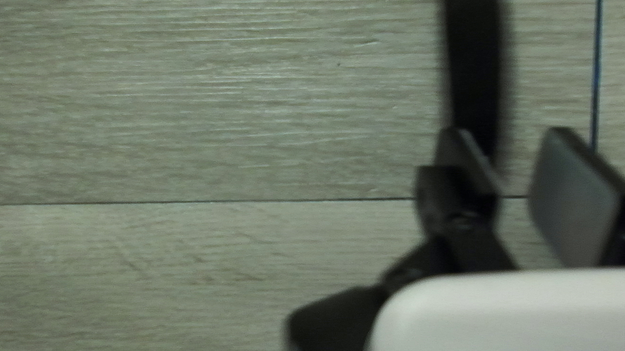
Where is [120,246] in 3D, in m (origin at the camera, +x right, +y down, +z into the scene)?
(-0.084, 0.031, 0.216)

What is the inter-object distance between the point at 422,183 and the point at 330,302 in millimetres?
54

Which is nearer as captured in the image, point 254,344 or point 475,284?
point 475,284

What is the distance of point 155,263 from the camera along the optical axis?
0.216 m

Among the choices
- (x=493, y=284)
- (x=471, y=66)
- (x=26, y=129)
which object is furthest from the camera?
(x=26, y=129)

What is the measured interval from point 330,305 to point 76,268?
0.517ft

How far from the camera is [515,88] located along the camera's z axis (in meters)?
0.191

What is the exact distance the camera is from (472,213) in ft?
0.394

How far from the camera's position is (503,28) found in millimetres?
186

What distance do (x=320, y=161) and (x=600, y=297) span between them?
0.133 meters

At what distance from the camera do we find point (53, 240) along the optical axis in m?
0.218

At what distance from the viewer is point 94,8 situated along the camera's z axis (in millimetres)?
199

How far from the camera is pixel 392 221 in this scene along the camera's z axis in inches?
8.05

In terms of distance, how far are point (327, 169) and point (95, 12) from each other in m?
0.115

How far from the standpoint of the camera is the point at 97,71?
0.203 metres

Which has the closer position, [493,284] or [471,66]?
[493,284]

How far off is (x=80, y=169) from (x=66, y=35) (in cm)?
5.7

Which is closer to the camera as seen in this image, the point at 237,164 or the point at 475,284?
the point at 475,284

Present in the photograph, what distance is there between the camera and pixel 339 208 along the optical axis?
205mm

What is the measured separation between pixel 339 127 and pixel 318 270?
0.202ft

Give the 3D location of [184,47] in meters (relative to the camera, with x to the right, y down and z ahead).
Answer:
(-0.052, -0.052, 0.198)

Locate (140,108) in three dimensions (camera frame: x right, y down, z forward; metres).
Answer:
(-0.072, -0.028, 0.204)

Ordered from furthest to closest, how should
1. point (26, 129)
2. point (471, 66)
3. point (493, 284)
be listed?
point (26, 129)
point (471, 66)
point (493, 284)
